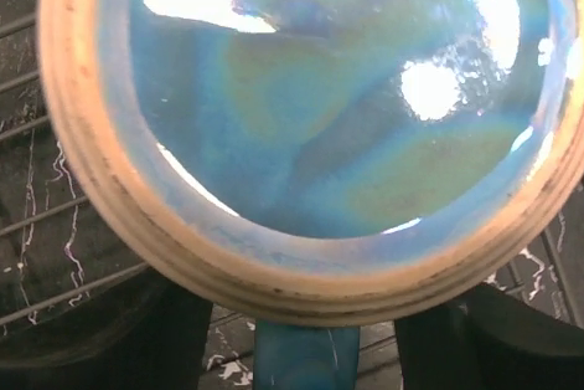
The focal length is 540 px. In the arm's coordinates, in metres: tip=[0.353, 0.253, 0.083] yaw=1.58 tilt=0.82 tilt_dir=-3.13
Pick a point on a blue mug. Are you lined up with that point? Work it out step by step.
Blue mug: at (327, 32)
Going straight down, the gripper lands at: (280, 235)
Offset right in the image ~ 0.010 m
Offset up in the image ~ 0.040 m
Image right, in the arm's axes = (cos(yaw), sin(yaw)) = (cos(1.58), sin(1.58)) = (-0.009, 1.000)
Image up, in the arm's axes = (-sin(yaw), cos(yaw)) = (-1.000, -0.009)
Move = offset right * image right + offset up * image up = 0.010 * (-0.009, 1.000) + 0.040 * (-1.000, -0.009) = (-0.040, 0.010) m
New position = tip + move = (0.353, 0.253) + (-0.040, 0.010) = (0.313, 0.263) m
Distance to move = sqrt((-0.040)**2 + 0.010**2) = 0.041 m
Lined up (within 0.02 m)? 0.041 >= 0.02, so no
